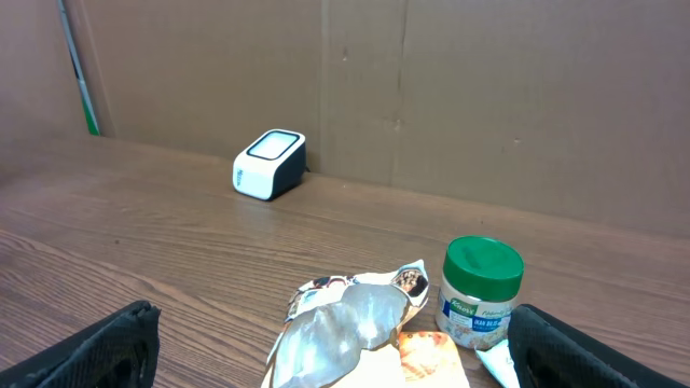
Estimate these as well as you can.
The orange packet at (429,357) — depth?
approx. 27.7cm
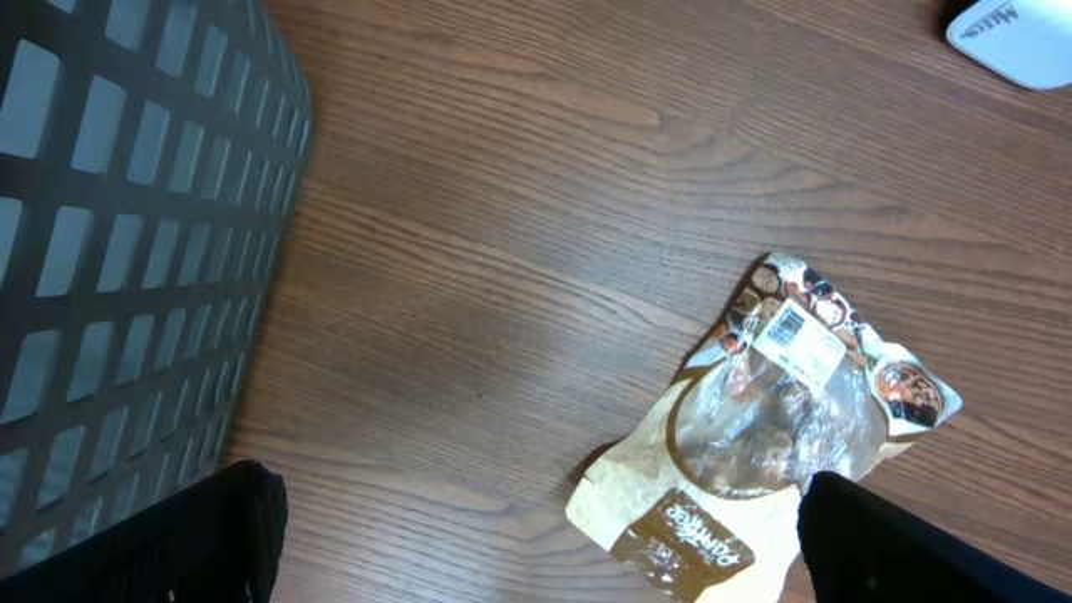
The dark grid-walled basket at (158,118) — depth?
approx. 18.1cm
